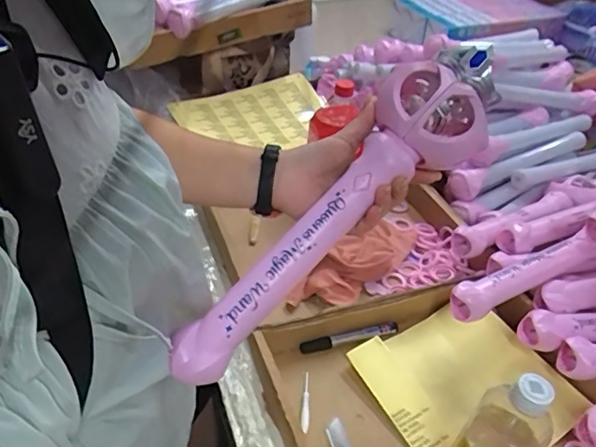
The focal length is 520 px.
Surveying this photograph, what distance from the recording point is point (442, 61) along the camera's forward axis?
1.492 ft

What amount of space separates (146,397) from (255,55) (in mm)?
861

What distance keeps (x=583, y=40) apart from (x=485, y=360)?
0.993m

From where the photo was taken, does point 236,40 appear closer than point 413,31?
Yes

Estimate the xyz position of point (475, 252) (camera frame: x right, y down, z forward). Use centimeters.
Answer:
(26.0, 4.3, 76.0)

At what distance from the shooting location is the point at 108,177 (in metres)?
0.288

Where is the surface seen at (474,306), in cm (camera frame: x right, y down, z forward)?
(21.1, 9.9, 62.0)

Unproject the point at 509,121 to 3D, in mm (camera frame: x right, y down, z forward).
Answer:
(409, -198, 1004)

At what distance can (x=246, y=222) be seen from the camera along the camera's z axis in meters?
0.835

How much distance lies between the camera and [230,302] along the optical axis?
0.417 m

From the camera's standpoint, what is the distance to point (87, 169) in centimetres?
27.6

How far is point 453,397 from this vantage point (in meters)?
0.626

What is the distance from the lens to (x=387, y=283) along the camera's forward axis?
0.766 meters

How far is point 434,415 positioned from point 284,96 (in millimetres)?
695

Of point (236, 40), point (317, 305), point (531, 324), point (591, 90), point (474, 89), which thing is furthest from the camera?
point (236, 40)

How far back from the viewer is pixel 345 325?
2.247ft

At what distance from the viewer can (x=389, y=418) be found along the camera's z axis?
1.961 ft

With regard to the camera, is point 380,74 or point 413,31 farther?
point 413,31

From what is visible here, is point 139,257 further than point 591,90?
No

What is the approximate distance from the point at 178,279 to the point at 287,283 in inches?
3.75

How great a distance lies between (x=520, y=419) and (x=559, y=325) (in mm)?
168

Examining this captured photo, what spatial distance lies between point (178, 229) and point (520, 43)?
3.264ft

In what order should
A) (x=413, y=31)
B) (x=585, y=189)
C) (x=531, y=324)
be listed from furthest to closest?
(x=413, y=31) → (x=585, y=189) → (x=531, y=324)
